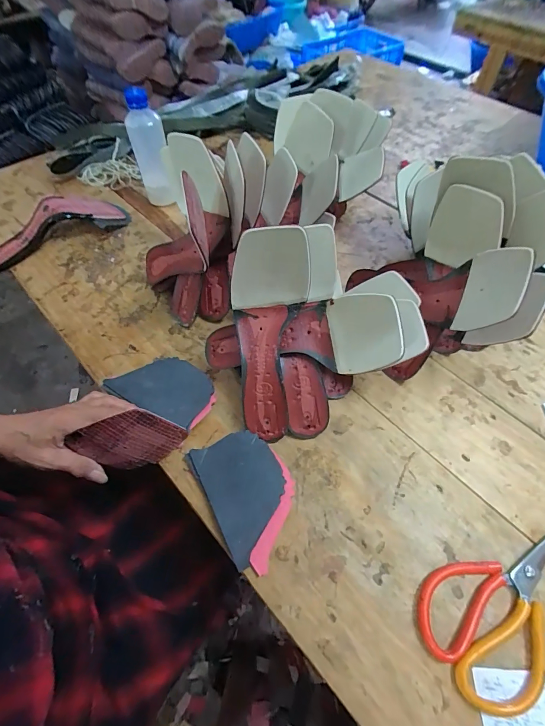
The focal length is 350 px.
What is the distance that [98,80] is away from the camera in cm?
166.7

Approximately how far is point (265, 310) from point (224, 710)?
85.3 centimetres

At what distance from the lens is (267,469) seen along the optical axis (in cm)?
38.5

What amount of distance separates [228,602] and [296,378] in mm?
756

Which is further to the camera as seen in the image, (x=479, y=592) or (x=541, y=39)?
(x=541, y=39)

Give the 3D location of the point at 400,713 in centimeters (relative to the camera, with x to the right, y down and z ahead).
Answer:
(10.7, 29.3, 29.2)

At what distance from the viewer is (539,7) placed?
1490 mm

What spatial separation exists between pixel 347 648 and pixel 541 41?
7.977 ft

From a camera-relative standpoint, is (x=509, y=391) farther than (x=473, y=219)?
Yes

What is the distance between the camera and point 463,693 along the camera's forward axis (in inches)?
11.70

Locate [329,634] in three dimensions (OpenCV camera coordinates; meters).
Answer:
(0.052, 0.248, 0.318)

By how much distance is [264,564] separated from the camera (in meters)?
0.343

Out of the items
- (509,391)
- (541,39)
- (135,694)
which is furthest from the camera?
(541,39)

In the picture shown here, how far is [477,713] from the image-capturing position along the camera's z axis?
29.4 cm

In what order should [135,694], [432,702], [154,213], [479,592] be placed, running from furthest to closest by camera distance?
1. [154,213]
2. [135,694]
3. [479,592]
4. [432,702]

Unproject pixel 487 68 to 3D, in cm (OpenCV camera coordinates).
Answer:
(74.8, -102.3, 121.3)

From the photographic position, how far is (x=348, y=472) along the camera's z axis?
40.0 centimetres

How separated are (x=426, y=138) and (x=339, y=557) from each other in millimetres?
916

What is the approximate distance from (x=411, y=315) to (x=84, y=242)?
54.4 centimetres

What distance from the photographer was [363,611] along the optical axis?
329 millimetres

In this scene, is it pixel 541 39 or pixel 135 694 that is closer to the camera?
pixel 135 694

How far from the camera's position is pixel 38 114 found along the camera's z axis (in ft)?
5.076

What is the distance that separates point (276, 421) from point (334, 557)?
0.151m
